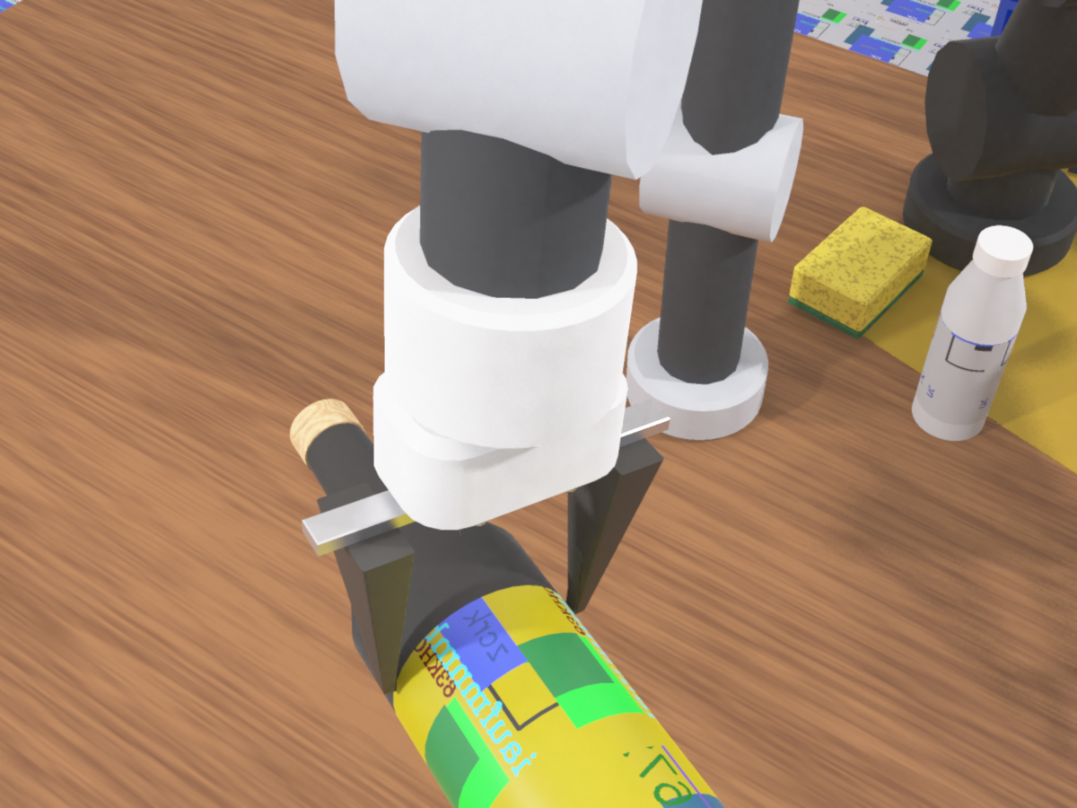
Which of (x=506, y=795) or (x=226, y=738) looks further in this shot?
(x=226, y=738)

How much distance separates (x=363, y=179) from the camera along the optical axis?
102.1cm

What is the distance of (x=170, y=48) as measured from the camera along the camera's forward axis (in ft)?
3.76

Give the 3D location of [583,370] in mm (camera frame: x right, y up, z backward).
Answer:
(13, 9, -370)

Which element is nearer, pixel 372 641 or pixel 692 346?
pixel 372 641

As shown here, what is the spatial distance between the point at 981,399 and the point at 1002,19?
1661 millimetres

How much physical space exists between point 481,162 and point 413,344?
0.06 meters

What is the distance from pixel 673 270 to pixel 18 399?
1.436 feet

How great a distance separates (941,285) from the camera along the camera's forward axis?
935 mm

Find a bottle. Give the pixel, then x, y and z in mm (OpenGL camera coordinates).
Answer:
[974, 337], at (256, 39, -770)

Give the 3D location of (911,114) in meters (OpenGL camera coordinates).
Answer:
(0.306, 0.238, -1.077)

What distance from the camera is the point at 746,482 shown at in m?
0.81

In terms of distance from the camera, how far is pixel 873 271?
0.89 m

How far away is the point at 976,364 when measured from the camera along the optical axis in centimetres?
78.4

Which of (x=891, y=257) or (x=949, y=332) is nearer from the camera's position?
(x=949, y=332)

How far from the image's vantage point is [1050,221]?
92.8 cm

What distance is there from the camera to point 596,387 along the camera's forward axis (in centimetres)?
37.9

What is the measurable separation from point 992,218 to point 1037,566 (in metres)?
0.28
